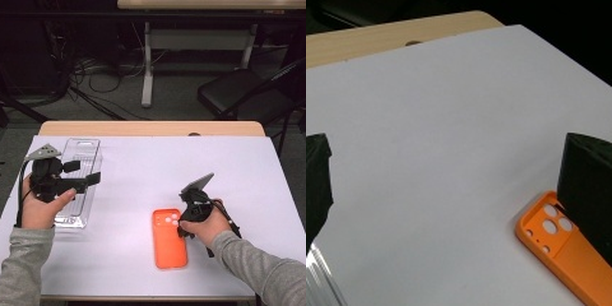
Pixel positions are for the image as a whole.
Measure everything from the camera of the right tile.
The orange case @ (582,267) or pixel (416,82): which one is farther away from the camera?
Pixel (416,82)
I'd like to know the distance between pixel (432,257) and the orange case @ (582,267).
Roughly 14.3 cm
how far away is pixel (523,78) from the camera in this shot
Roughly 50.0 cm
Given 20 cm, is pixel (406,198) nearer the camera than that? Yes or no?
No
